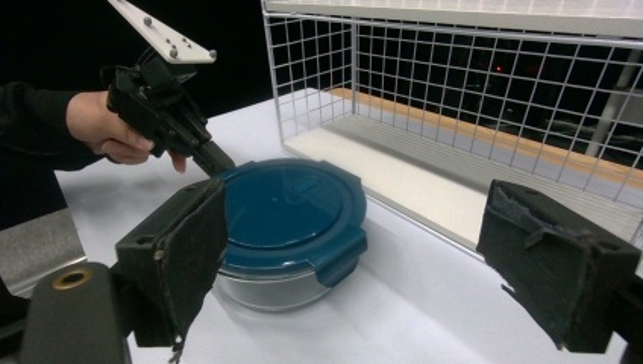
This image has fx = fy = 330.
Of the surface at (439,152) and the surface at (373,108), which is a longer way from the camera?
Of the pair the surface at (439,152) and the surface at (373,108), the one farther out is the surface at (373,108).
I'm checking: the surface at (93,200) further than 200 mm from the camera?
Yep
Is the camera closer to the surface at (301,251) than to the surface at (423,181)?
Yep
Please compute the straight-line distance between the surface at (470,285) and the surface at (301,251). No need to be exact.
The distance separating the surface at (470,285) and the surface at (301,251) is roughly 153 mm.
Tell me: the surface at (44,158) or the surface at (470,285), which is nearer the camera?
From the camera's viewpoint, the closer of the surface at (44,158) and the surface at (470,285) is the surface at (470,285).
